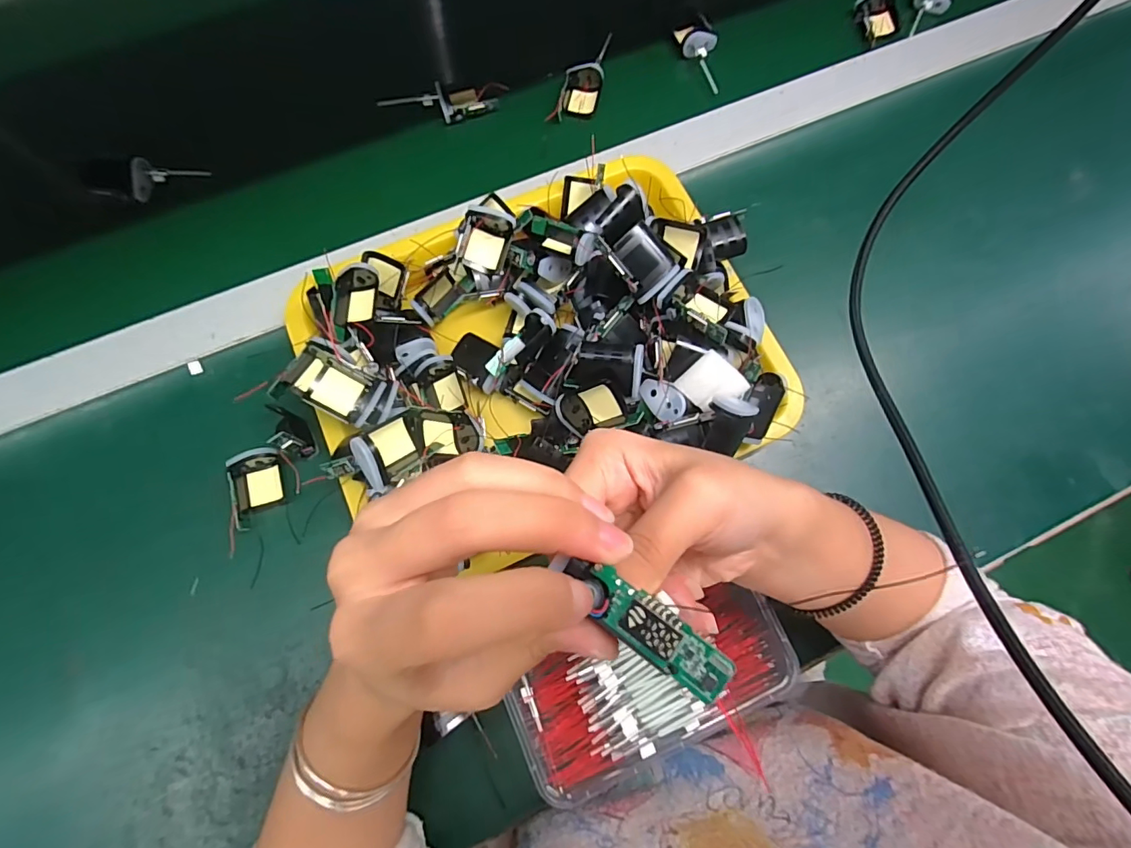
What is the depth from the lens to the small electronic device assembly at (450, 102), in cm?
45.3
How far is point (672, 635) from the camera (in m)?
0.123
